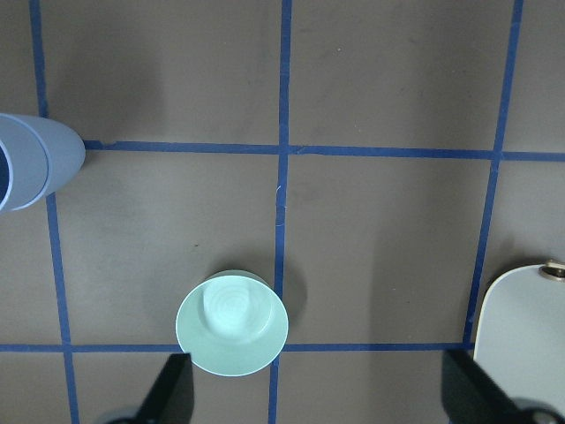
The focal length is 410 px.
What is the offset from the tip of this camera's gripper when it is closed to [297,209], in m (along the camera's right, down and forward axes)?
(0.002, -0.060, 0.293)

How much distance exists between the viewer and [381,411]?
524mm

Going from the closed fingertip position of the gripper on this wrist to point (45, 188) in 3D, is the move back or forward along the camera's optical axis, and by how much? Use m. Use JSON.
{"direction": "forward", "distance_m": 0.174}

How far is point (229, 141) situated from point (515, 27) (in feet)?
1.038

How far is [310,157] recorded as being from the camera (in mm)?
440

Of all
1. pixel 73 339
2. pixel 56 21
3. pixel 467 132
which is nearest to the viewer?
pixel 56 21

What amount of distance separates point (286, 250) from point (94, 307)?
9.01 inches

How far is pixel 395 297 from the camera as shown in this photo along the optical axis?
0.486 metres

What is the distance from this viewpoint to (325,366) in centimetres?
50.3

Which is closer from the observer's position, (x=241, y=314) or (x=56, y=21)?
(x=56, y=21)

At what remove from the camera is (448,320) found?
499 millimetres

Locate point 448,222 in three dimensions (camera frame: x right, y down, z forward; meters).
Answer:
(0.186, 0.011, 0.467)

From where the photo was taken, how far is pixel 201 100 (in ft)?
1.375

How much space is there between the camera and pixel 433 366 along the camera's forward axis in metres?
0.513

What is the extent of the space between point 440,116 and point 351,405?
366mm

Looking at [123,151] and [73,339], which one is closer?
[123,151]

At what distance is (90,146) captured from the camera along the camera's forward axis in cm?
42.4

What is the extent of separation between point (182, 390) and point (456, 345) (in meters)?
0.464

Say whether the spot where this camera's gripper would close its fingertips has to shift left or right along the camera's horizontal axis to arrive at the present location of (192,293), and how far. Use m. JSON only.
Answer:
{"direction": "left", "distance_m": 0.111}

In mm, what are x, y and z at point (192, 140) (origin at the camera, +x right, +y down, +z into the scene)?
(-95, -75, 428)

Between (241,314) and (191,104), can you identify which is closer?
(191,104)

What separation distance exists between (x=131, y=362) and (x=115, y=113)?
28.7cm

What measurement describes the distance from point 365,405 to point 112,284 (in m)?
0.344

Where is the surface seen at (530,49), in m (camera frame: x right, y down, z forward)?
(0.256, -0.169, 0.426)

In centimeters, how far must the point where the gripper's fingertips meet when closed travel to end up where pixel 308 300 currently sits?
32.5

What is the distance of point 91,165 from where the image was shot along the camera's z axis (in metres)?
0.429

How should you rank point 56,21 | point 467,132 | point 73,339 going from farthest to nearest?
1. point 73,339
2. point 467,132
3. point 56,21
